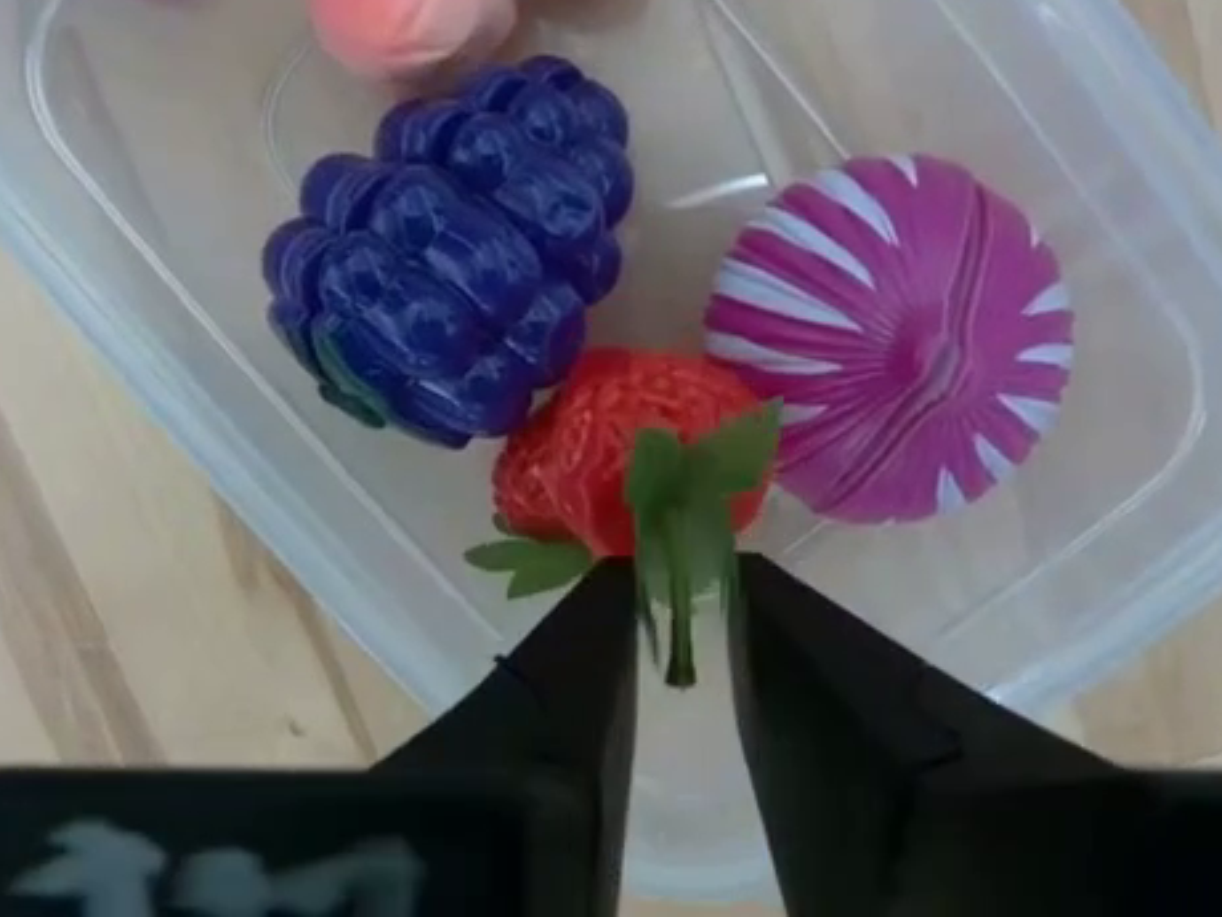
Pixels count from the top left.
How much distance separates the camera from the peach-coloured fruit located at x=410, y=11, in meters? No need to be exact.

The depth is 0.12 m.

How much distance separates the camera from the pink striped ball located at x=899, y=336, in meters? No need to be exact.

The depth is 0.11 m.

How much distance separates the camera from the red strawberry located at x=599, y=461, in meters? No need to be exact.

The depth is 0.12 m.

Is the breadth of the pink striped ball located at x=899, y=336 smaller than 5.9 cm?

yes

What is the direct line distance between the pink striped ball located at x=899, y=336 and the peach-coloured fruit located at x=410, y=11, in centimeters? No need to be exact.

About 8 cm, straight-line.

